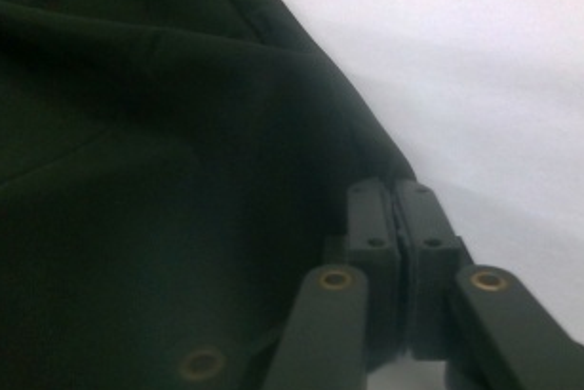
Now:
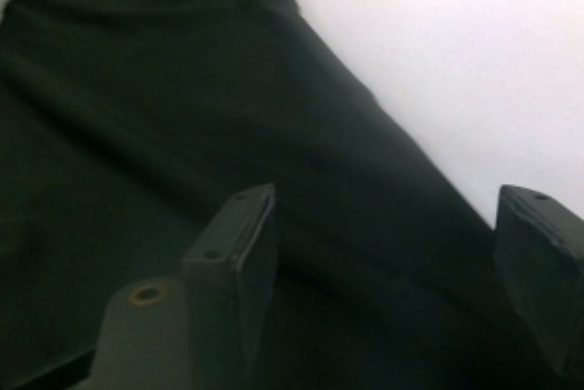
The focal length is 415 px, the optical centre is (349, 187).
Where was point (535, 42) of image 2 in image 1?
out of view
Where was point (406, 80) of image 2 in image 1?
out of view
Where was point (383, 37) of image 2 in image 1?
out of view
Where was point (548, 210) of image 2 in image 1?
on the gripper
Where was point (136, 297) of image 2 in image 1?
on the gripper
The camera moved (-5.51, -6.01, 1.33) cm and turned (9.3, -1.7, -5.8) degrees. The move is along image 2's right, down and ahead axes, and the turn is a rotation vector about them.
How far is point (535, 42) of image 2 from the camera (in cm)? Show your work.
In image 1: out of view, so can't triangulate
Depth ≈ 21.6 cm
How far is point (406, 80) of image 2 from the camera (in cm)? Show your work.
In image 1: out of view, so can't triangulate
Depth ≈ 21.1 cm
